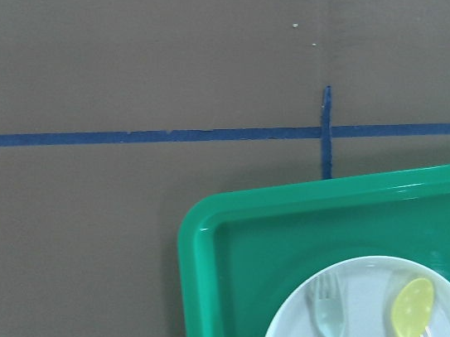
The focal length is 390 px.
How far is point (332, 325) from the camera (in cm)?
31.5
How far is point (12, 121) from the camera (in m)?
0.32
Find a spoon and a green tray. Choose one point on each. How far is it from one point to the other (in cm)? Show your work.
Spoon: pixel (413, 303), depth ≈ 31.9 cm
Green tray: pixel (254, 243), depth ≈ 32.4 cm
Gap across the image ≈ 14.1 cm
Depth gap = 32.4 − 31.9 = 0.5 cm
Straight-line distance = √(gap across the image² + depth gap²) = √(14.1² + 0.5²) = 14.1 cm
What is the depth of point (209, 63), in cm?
32.8
